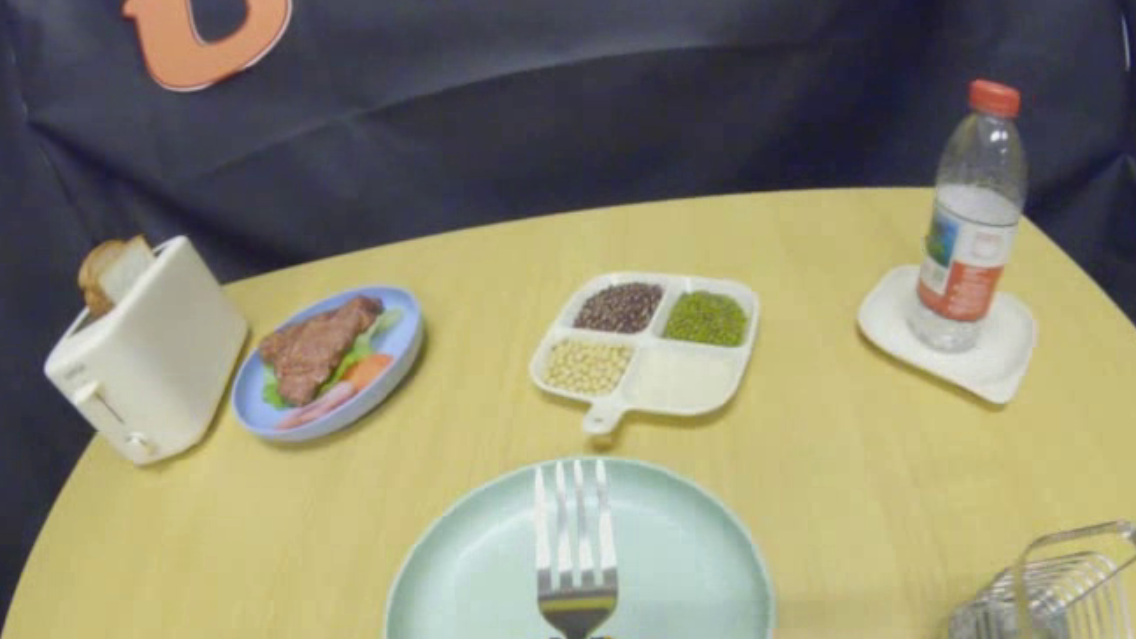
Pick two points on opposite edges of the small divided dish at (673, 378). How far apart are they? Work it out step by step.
Physical size: about 16.5 cm
Edges: (534, 353), (750, 353)
Size in the image = 750 - 534 = 216 px
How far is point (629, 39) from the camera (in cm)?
58.8
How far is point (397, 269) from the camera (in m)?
0.639
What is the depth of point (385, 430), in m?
0.420
